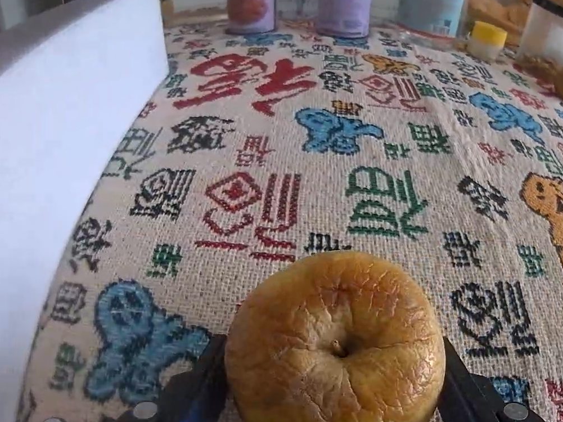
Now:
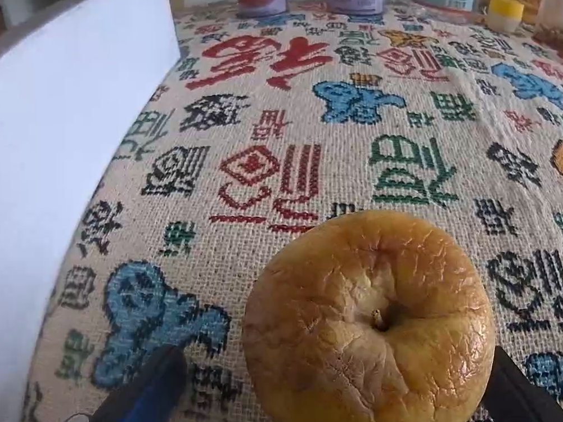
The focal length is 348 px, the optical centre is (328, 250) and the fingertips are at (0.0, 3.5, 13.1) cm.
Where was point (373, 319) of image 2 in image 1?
[333, 348]
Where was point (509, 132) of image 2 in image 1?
[482, 165]
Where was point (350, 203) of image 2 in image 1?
[326, 234]
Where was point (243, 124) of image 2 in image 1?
[228, 149]
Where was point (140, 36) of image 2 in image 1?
[132, 52]
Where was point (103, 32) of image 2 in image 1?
[97, 49]
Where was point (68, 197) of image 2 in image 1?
[60, 213]
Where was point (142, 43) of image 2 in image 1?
[132, 59]
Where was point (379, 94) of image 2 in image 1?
[359, 123]
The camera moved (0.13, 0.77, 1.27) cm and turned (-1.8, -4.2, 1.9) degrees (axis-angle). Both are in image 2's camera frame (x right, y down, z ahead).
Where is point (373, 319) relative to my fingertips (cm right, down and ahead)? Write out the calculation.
In image 1: (333, 348)
Lens distortion: too large to triangulate
Depth by eye ~ 7.7 cm
Right of the camera = (x - centre x) * depth / focal length = (373 - 328) * 7.7 / 348 = 1.0 cm
Down from the camera = (y - centre y) * depth / focal length = (319 - 250) * 7.7 / 348 = 1.5 cm
Offset = (right, down, depth) - fingertips = (1.0, 1.5, 7.7) - (0.0, 3.5, 13.1) = (1.0, -2.0, -5.4) cm
Between the fingers? no
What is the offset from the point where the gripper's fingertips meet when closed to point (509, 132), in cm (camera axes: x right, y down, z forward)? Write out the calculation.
In image 1: (482, 165)
Lens distortion: too large to triangulate
Depth by eye ~ 19.4 cm
Right of the camera ~ 11.8 cm
Down from the camera ~ -7.7 cm
Offset = (right, down, depth) - fingertips = (11.8, -7.7, 19.4) - (0.0, 3.5, 13.1) = (11.8, -11.2, 6.3) cm
Between the fingers? no
